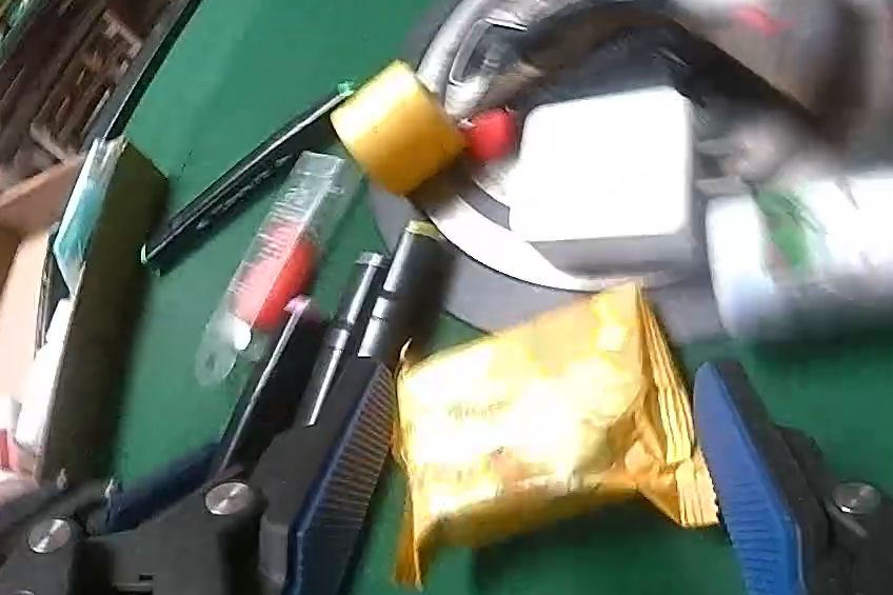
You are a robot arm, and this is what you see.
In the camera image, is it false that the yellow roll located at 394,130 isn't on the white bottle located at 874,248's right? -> no
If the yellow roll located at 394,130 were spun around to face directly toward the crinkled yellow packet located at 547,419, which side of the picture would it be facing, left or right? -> right
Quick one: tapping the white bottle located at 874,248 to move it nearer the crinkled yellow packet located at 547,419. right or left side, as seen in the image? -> right
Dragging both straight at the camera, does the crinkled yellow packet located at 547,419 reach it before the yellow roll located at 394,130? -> yes
